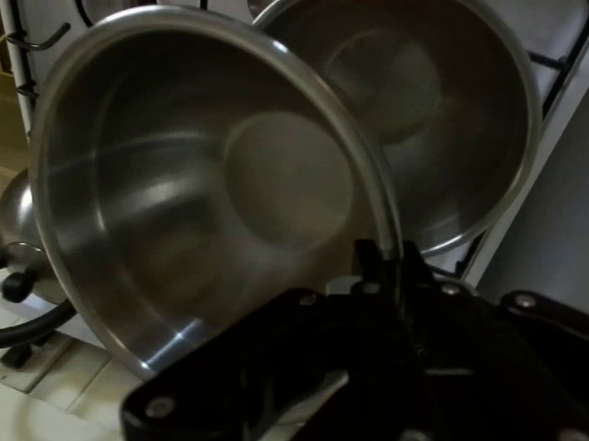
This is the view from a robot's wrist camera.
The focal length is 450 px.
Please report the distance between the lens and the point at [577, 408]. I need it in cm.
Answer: About 7.5 cm.
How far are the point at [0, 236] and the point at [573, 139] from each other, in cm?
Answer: About 61.3 cm.
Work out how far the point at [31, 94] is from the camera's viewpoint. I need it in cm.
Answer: About 55.6 cm.
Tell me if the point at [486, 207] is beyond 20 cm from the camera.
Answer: Yes.
